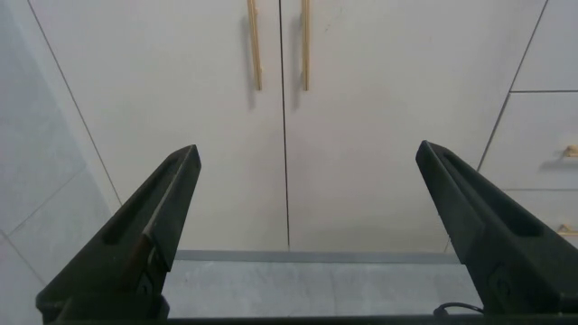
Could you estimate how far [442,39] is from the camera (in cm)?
47.2

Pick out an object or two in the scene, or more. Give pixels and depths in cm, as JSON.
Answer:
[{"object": "double cabinet doors", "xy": [284, 117], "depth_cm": 56.2}]

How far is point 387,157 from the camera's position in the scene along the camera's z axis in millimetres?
604

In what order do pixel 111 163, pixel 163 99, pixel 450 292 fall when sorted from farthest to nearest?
1. pixel 450 292
2. pixel 111 163
3. pixel 163 99

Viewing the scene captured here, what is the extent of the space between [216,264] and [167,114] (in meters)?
0.49

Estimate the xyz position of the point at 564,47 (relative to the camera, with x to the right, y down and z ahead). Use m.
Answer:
(0.447, -0.192, 0.473)

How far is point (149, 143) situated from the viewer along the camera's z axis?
1.986 ft

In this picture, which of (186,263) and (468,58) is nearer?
(468,58)

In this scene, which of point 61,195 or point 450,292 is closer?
point 61,195

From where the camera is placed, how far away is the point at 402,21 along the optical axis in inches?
18.08

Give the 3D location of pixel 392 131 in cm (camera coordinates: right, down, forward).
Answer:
(20.2, -6.7, 57.0)

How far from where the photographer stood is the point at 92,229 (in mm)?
660

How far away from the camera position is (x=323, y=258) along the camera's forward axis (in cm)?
84.6

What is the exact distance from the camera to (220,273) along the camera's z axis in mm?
849

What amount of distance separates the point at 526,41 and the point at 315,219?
519 millimetres

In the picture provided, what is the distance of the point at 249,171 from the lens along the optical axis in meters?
0.64

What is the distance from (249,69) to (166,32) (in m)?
0.14

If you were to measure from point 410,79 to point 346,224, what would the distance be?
36.4cm
